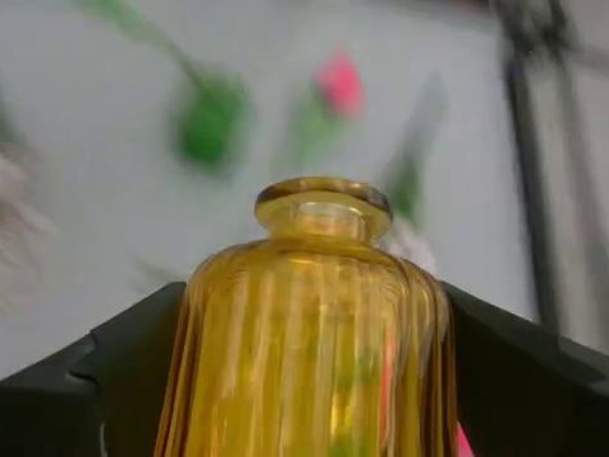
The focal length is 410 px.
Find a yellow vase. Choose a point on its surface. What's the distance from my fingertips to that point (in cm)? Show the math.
Where the fingertips would meet: at (309, 300), depth ≈ 10.9 cm
Yellow vase: at (311, 363), depth ≈ 6.8 cm
Forward = object depth − fingertip depth = 6.8 − 10.9 = -4.1 cm
Right of the fingertips ≈ -0.4 cm
Down from the fingertips ≈ 0.4 cm
Straight-line distance = √(forward² + right² + down²) = √((-4.1)² + (-0.4)² + 0.4²) = 4.1 cm
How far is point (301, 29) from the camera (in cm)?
44.6
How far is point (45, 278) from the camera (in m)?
0.32
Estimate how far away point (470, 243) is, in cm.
42.0
